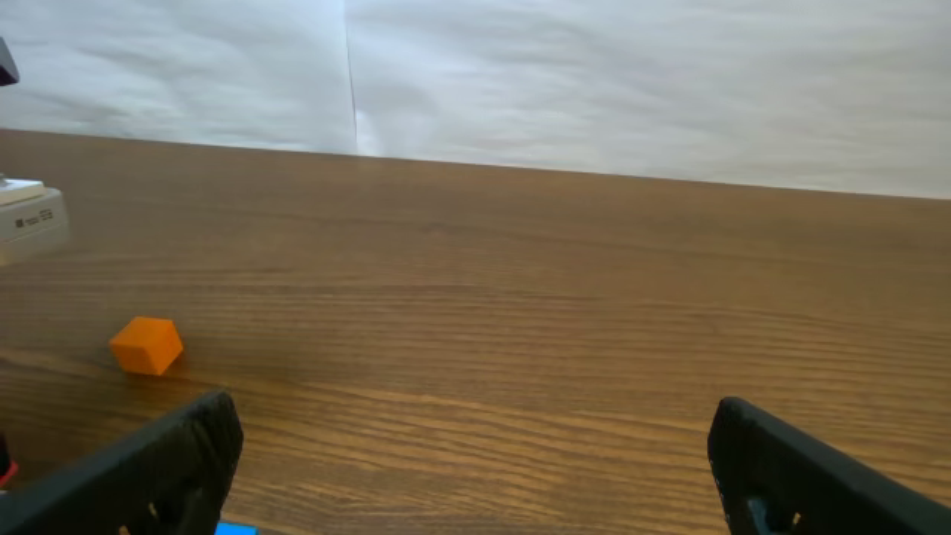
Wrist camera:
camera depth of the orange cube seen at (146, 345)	311 mm
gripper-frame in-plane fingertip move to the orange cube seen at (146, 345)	214 mm to the left; 115 mm down
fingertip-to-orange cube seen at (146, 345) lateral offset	214 mm to the left
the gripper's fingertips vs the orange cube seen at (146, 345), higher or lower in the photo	lower
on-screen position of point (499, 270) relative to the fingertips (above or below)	above
